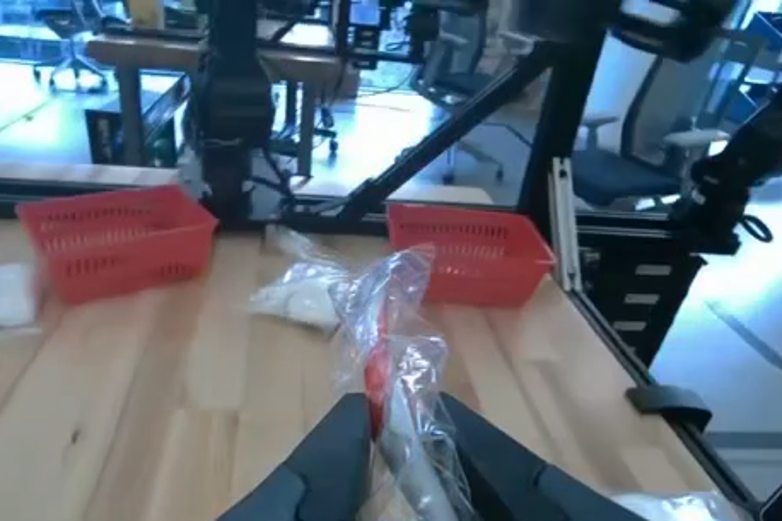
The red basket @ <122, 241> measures 14.8 centimetres across.
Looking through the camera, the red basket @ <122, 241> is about 47.3 centimetres away.
